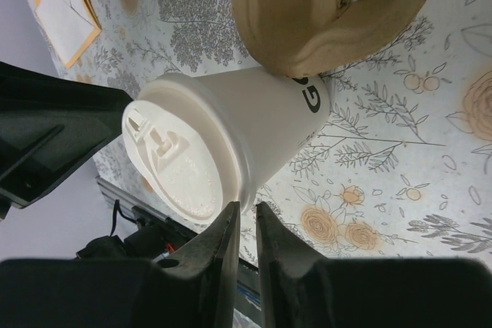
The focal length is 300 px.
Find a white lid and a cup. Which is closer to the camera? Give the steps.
White lid: pixel (174, 160), depth ≈ 16.3 cm
Cup: pixel (217, 127), depth ≈ 13.8 cm
Depths: 13.8 < 16.3
Closer to the camera: cup
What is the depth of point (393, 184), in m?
0.21
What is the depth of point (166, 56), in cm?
33.5
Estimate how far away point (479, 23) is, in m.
0.15
